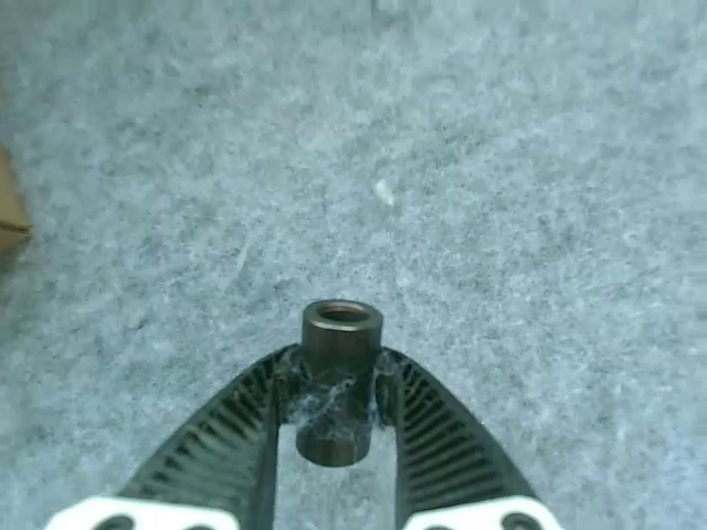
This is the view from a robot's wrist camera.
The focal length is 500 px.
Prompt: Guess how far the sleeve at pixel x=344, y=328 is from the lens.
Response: about 4.1 in

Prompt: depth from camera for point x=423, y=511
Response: about 3.1 in

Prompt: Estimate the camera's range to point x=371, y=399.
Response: about 4.4 in

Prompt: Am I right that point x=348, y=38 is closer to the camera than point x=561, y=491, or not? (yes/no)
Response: no

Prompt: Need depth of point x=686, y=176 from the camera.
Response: about 6.1 in

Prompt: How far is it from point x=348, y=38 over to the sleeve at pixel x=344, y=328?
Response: about 4.7 in

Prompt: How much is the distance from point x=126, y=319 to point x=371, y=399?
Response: about 4.5 in

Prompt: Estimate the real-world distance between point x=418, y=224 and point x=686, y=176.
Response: about 3.3 in

